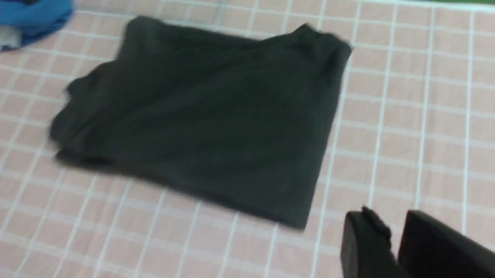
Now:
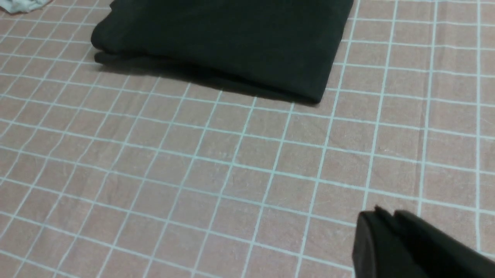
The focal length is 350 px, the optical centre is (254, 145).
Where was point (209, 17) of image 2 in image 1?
[183, 114]
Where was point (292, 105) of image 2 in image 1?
[276, 227]
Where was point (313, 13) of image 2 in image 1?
[297, 122]
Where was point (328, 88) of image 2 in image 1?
[312, 209]
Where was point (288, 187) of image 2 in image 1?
out of view
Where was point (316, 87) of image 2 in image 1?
[301, 214]
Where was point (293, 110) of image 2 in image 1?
[277, 232]
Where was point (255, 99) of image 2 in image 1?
[237, 214]
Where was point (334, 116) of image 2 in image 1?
[320, 243]
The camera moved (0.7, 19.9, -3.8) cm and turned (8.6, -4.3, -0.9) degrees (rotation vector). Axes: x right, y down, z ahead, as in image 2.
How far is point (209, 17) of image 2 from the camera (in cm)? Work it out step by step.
In image 1: (183, 114)
Lens distortion: small
With the camera's turn undone = (183, 114) rotated by (-8.6, 4.3, 0.9) degrees = (210, 166)
Disparity in y = 166 − 17 = 149 px
Pixels from centre = 166 − 145 = 21 px
Depth = (focal length × move down − pixels from centre × move ahead) / disparity = (350 × 19.9 − 21 × (-3.8)) / 149 = (6965 − (-79.8)) / 149 = 7044.8 / 149 = 47.3 cm
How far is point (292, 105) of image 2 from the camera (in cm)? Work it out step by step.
In image 1: (276, 227)
Lens distortion: small
With the camera's turn undone = (276, 227) rotated by (-8.6, 4.3, 0.9) degrees = (303, 286)
Disparity in y = 286 − 105 = 181 px
Pixels from centre = 286 − 145 = 141 px
Depth = (focal length × move down − pixels from centre × move ahead) / disparity = (350 × 19.9 − 141 × (-3.8)) / 181 = (6965 − (-535.8)) / 181 = 7500.8 / 181 = 41.4 cm
